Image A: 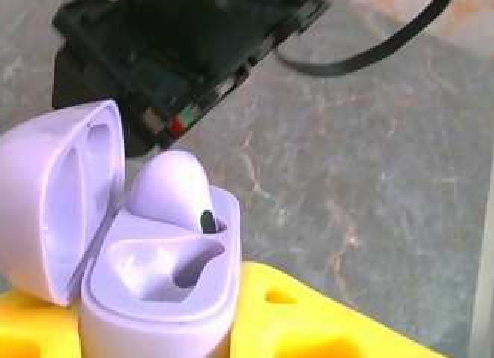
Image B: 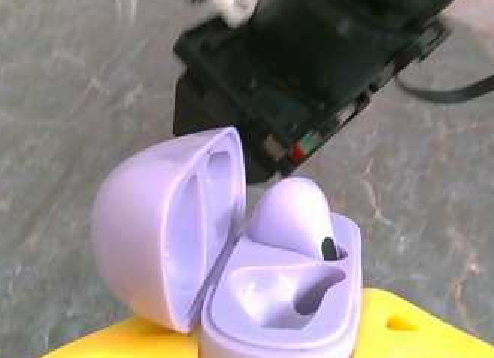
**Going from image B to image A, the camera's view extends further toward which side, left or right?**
right

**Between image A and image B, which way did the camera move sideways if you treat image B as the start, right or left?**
right

